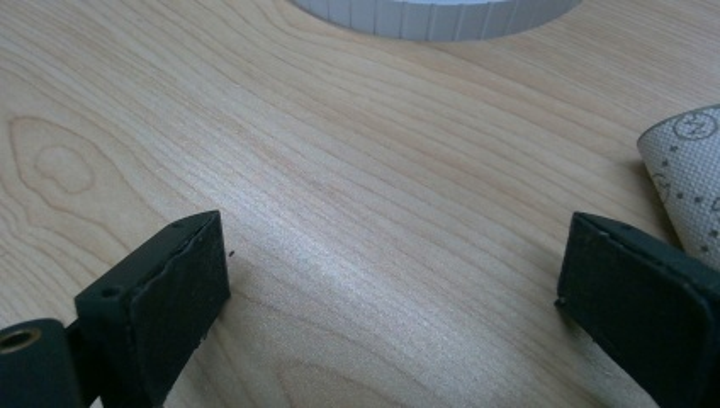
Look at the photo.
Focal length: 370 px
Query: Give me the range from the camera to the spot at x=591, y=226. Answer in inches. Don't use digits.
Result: three inches
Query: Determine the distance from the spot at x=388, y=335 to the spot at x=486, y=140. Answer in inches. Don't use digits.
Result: three inches
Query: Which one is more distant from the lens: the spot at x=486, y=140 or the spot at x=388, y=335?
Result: the spot at x=486, y=140
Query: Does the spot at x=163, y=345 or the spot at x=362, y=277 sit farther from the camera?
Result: the spot at x=362, y=277
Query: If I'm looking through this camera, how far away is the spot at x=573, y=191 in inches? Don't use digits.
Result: four inches
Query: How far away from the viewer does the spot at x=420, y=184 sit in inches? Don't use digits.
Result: four inches
